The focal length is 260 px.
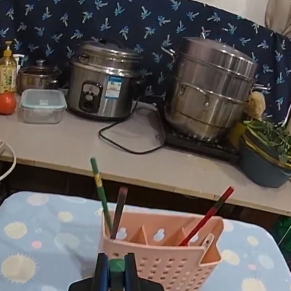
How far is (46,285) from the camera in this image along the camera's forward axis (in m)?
0.343

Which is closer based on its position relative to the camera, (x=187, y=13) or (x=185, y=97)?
(x=185, y=97)

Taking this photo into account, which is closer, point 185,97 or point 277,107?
point 185,97

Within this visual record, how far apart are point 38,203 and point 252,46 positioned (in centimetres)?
108.2

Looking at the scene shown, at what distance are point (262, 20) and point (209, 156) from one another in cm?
82.7

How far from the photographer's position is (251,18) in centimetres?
110.7

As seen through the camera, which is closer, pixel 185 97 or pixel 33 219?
pixel 33 219

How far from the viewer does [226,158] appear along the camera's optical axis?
2.842ft

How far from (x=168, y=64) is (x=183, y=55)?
0.318 metres

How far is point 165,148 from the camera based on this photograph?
83.3 centimetres

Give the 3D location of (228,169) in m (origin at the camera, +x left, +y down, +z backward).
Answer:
(-0.281, 0.073, -0.837)

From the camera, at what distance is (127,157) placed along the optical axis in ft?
2.339

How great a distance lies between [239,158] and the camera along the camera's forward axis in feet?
2.832

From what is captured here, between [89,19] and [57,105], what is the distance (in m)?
0.467

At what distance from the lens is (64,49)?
1058 millimetres

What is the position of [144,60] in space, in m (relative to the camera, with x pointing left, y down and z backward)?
(-0.004, -0.376, -1.096)

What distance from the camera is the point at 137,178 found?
2.088ft
